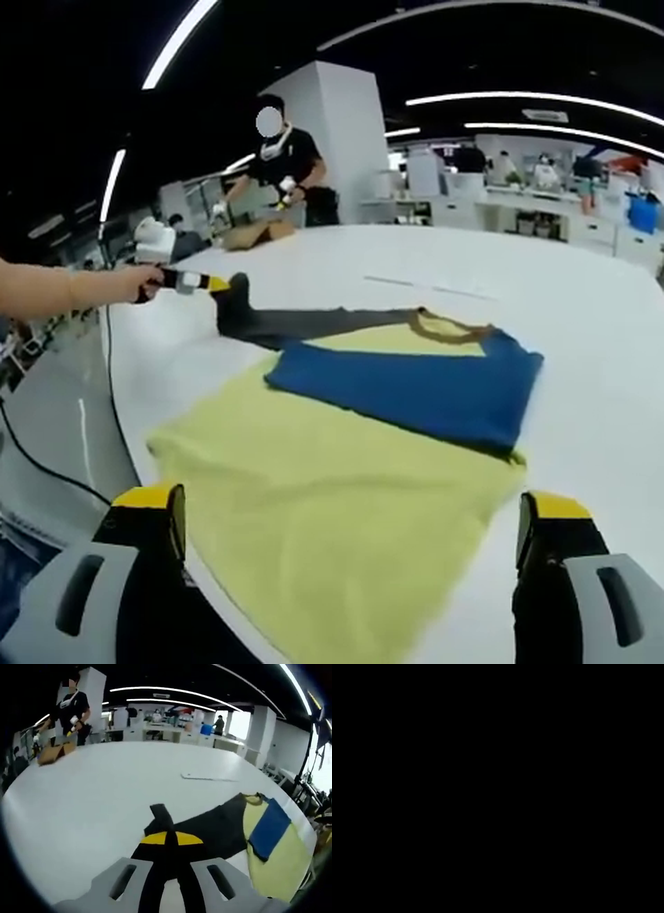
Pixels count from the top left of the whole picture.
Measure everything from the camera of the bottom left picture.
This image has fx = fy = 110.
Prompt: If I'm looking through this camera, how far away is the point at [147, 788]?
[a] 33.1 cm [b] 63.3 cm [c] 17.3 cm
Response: a

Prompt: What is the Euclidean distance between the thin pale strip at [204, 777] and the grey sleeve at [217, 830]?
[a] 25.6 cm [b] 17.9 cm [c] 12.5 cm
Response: a

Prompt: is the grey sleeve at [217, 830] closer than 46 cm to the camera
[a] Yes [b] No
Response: a

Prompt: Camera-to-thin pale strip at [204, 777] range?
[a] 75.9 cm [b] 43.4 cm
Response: b

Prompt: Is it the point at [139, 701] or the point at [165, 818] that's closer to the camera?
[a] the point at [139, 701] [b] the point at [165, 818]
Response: b

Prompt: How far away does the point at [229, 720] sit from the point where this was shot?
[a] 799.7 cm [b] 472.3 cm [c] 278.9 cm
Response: b

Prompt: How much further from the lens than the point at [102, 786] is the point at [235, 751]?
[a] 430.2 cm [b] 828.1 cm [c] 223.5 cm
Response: c

